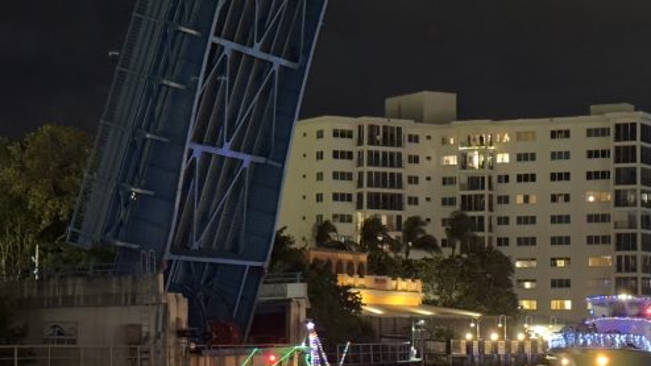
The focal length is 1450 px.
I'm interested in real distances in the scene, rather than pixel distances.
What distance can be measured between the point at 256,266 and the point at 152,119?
9246 millimetres

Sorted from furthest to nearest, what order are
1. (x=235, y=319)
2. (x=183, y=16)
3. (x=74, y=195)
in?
(x=74, y=195) > (x=235, y=319) > (x=183, y=16)

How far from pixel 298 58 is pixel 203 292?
10604 mm

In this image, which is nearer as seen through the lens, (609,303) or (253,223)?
(253,223)

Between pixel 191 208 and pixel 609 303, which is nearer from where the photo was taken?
pixel 191 208

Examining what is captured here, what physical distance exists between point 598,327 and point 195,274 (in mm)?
19909

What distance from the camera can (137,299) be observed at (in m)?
52.4

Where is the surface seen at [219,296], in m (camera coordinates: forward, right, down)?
(56.78, -4.16, 4.47)

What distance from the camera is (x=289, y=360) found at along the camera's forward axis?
54143mm

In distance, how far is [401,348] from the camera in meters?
66.8

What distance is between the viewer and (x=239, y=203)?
54026 millimetres

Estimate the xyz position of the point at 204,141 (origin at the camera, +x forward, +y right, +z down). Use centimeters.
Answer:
(5025, -418, -144)

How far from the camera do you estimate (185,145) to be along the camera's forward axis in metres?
48.5

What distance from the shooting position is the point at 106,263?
53.2 meters

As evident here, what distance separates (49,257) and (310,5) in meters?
18.5

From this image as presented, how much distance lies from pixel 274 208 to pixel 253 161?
200 centimetres

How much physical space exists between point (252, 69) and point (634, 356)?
19.6 m

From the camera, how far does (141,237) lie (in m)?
51.7

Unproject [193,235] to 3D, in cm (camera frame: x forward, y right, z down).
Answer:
(5256, -480, 189)

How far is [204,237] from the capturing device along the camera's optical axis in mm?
53393

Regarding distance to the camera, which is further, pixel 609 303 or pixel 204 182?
pixel 609 303

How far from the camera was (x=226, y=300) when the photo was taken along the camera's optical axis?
5690 cm

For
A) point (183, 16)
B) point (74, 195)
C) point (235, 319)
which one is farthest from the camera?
point (74, 195)
